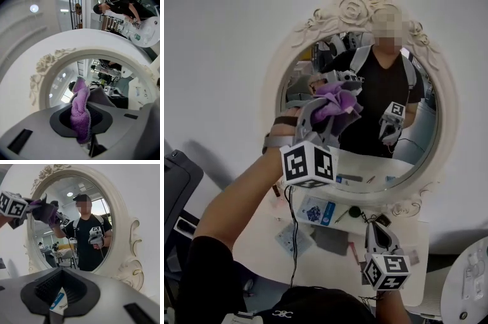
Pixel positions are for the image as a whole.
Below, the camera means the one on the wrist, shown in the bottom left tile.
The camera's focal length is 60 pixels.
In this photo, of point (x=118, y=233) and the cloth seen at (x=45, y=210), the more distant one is the cloth seen at (x=45, y=210).
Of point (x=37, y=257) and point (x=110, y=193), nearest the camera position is point (x=110, y=193).
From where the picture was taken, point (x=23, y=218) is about 0.185 m away.
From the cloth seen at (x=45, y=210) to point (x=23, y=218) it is 0.113 m.
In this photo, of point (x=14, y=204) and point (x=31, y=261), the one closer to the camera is point (x=14, y=204).
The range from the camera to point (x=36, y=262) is 0.336 m.
